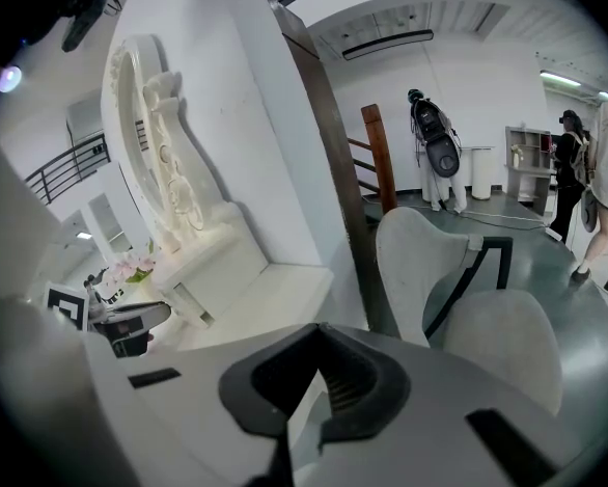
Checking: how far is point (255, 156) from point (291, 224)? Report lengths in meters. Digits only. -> 0.103
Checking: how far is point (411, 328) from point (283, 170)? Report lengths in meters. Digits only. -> 0.237
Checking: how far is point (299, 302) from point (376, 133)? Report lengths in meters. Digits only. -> 1.584
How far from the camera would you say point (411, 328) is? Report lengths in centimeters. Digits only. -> 14.1
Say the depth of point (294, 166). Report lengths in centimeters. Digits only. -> 18.5
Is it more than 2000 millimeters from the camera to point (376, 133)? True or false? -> False
